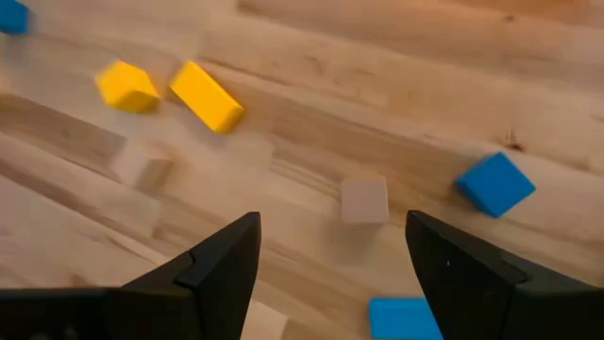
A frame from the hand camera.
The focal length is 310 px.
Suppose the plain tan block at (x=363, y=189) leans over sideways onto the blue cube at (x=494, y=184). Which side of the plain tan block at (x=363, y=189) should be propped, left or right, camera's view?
Right
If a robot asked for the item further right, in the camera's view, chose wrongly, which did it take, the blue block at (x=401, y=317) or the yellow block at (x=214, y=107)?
The yellow block
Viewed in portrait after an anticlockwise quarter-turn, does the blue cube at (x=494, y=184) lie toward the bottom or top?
Top
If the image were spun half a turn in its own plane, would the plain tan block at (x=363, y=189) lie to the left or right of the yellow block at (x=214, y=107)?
Left
